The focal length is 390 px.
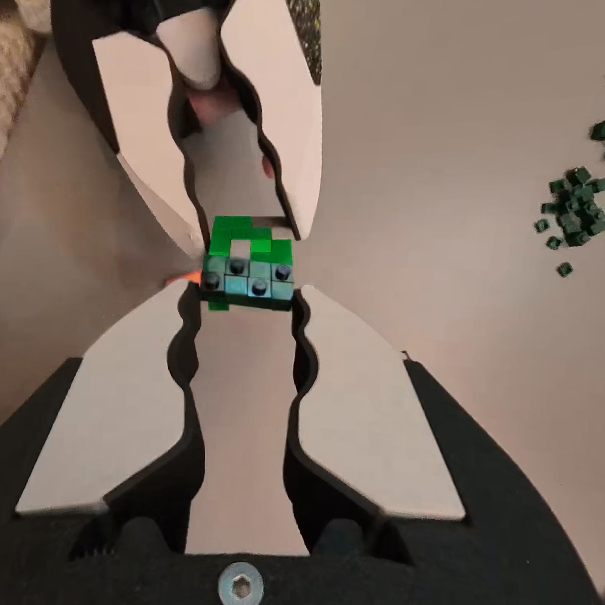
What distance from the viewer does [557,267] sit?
318mm

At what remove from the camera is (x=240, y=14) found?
0.473ft

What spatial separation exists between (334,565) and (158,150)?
0.144m

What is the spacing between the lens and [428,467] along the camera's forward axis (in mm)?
72

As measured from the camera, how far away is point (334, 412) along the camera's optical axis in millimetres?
80

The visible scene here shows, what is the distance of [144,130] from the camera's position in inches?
5.65

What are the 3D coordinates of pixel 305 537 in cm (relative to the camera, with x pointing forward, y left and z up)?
(29.3, 0.0, -17.9)

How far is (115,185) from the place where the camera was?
0.260 metres

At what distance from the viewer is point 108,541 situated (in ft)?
0.193

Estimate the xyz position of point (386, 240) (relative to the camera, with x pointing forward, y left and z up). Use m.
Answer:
(0.296, -0.057, 0.044)

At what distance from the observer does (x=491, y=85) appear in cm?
29.8

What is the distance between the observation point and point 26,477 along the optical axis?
0.058m

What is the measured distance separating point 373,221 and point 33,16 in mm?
246

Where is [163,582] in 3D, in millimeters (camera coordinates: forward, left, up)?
(46, 18, -36)
